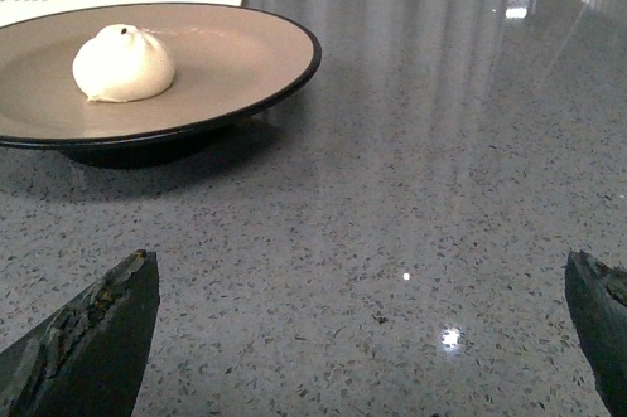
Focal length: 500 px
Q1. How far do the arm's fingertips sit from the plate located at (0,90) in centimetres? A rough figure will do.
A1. Approximately 28cm.

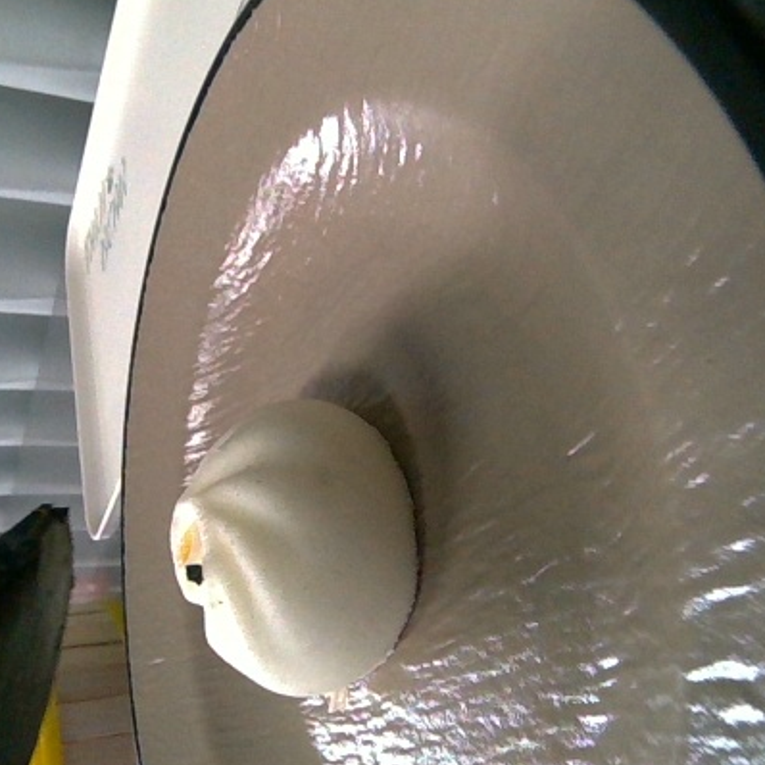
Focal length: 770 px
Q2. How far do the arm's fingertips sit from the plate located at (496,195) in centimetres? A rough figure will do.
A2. Approximately 5cm.

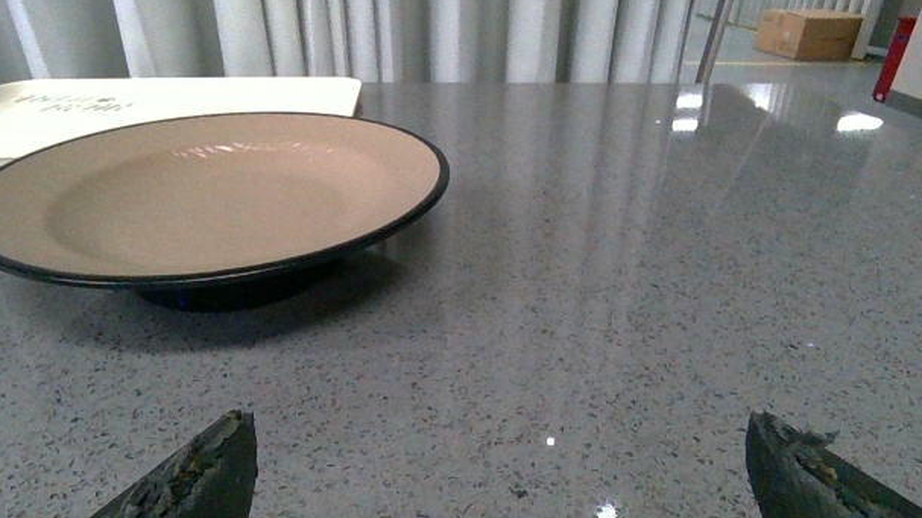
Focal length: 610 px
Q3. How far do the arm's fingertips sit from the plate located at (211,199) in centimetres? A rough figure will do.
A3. Approximately 29cm.

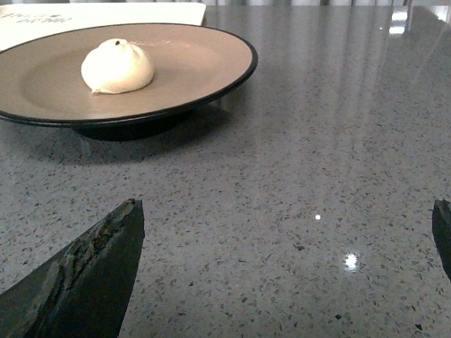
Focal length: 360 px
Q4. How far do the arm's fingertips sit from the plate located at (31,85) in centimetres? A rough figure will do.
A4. Approximately 28cm.

